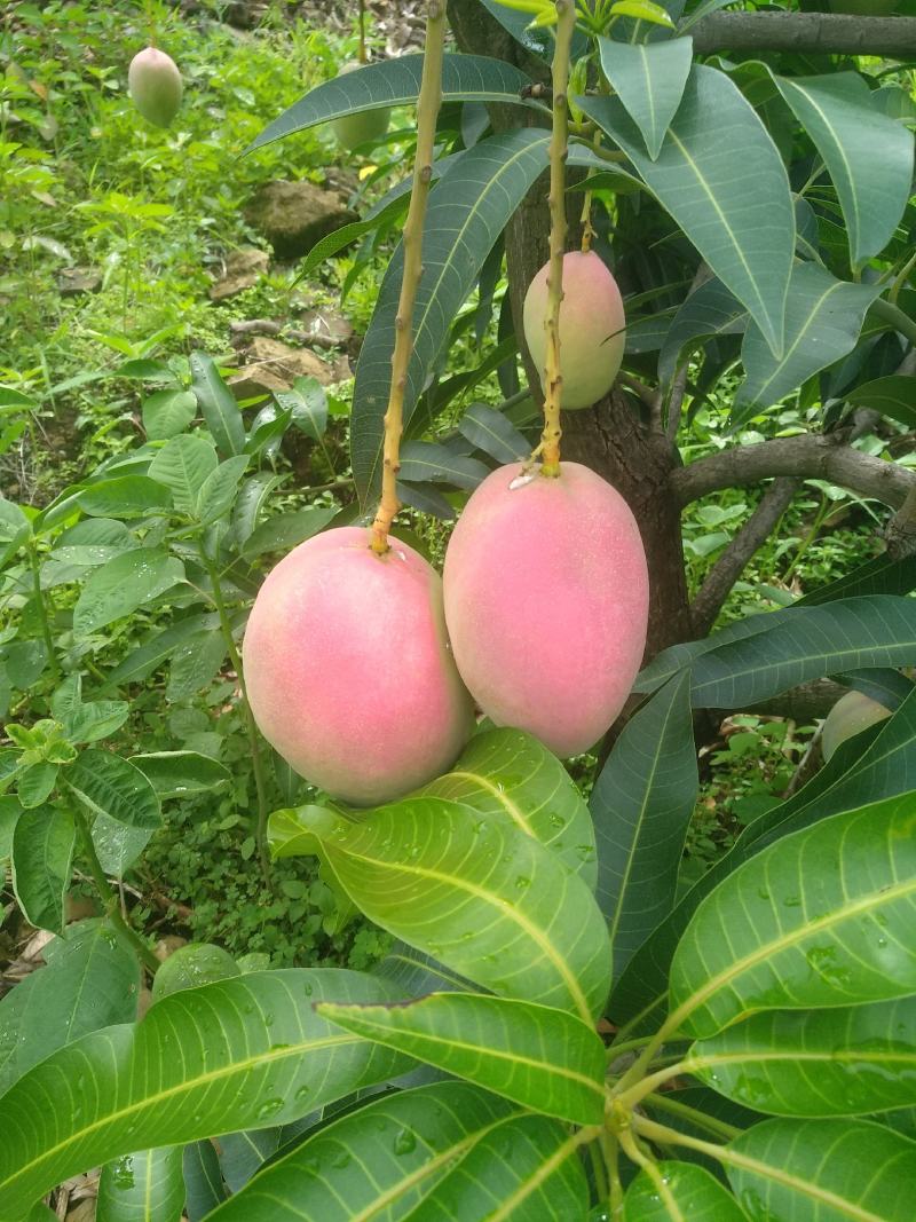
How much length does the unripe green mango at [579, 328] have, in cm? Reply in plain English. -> It comes to about 8.7 centimetres.
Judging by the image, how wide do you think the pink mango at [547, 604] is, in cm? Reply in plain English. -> My estimate is 9.2 centimetres.
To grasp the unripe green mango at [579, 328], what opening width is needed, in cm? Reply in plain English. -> Around 5.6 centimetres, I'd say.
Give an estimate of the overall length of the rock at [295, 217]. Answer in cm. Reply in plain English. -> Approximately 19.2 centimetres.
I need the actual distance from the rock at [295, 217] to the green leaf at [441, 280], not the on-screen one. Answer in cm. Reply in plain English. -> ~174.2 centimetres
